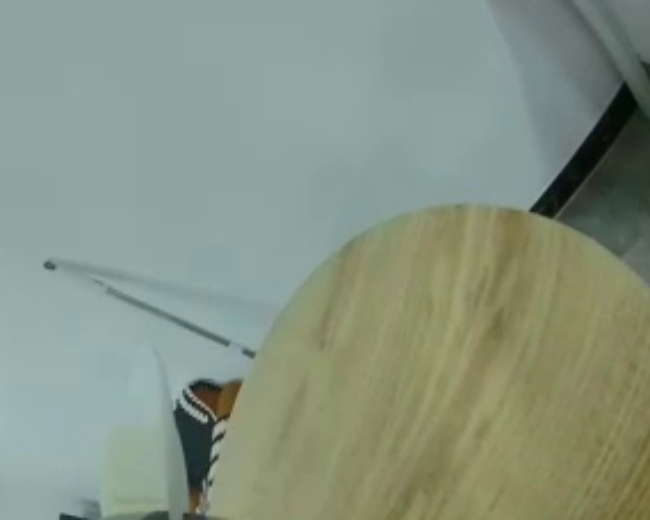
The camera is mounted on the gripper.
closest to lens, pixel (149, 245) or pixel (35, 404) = pixel (149, 245)
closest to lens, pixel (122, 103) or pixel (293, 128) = pixel (122, 103)
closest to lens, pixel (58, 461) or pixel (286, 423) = pixel (286, 423)
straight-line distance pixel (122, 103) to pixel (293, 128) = 305 millimetres
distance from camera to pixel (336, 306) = 379 millimetres
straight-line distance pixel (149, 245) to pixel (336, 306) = 511 millimetres
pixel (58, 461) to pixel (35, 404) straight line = 636 millimetres
